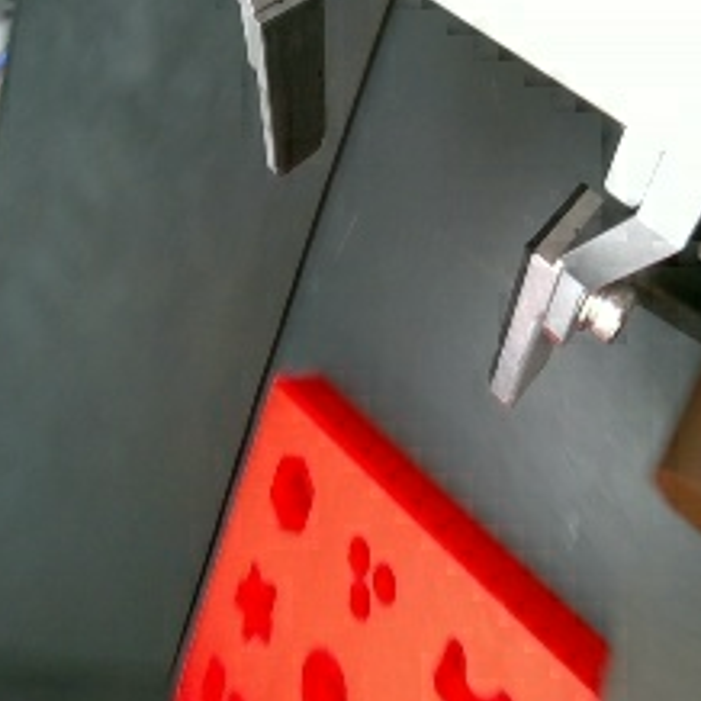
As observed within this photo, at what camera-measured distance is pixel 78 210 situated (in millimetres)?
343

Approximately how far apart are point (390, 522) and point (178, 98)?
0.809ft

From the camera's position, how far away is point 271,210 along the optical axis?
0.37 metres

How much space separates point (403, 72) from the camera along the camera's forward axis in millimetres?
343

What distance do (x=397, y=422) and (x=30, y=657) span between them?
1.198 ft

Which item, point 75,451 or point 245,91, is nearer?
point 245,91

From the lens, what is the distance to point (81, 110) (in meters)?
0.33

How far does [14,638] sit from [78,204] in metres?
0.29

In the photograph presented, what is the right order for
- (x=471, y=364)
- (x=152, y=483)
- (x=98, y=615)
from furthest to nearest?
1. (x=98, y=615)
2. (x=152, y=483)
3. (x=471, y=364)

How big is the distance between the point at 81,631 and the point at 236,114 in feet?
1.18

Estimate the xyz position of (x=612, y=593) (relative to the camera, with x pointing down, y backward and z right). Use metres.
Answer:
(0.101, -0.274, 0.145)

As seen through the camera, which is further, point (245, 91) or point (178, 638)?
point (178, 638)

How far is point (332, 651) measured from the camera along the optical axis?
0.32 meters

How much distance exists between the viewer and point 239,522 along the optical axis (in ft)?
1.18

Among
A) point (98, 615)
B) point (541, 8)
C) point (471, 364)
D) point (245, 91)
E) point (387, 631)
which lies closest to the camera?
point (541, 8)

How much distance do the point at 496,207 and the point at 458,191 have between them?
0.03 m

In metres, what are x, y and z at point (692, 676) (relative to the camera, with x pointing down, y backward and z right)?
(0.126, -0.254, 0.176)

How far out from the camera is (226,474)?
1.400 feet

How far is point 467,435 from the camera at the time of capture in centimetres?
31.9

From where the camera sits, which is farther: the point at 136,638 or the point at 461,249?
the point at 136,638

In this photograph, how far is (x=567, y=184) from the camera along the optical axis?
0.29 m

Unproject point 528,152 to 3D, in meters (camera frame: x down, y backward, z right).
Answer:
(-0.089, -0.298, 0.107)
